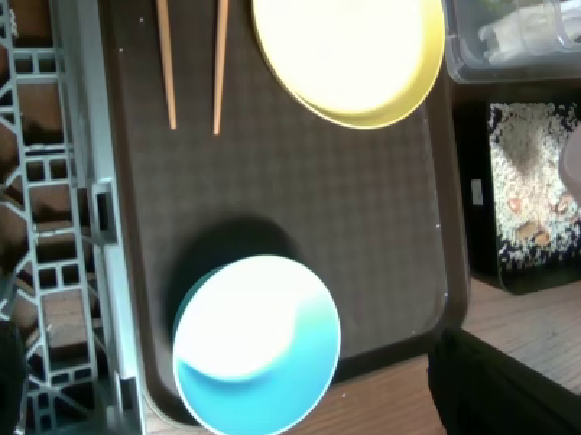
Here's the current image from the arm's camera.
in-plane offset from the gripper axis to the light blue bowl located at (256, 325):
right: 1 in, down: 7 in
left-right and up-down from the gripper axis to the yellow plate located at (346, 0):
right: 4 in, up: 1 in
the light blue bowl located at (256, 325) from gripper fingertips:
10 in
